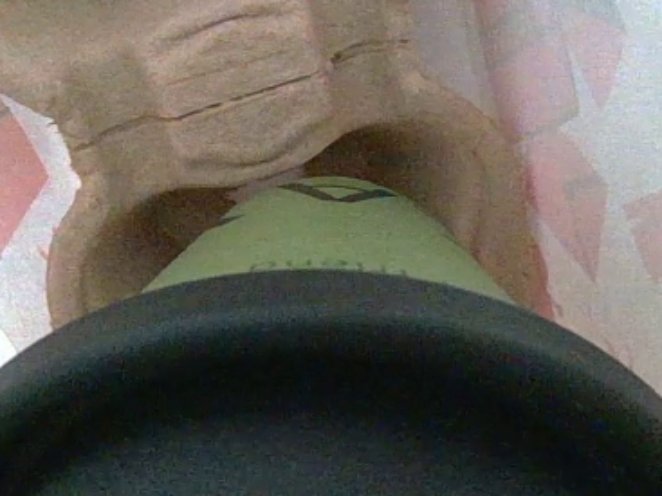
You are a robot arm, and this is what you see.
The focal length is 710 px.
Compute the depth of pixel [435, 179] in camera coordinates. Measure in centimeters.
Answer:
about 15.9 centimeters
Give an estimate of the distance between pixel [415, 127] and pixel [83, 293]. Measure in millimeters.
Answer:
about 77 millimeters
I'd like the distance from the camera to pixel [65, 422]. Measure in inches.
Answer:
about 2.4 inches
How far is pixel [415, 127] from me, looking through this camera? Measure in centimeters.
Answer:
about 14.9 centimeters
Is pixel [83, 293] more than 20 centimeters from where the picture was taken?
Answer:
no
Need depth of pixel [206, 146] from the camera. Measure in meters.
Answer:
about 0.136 meters
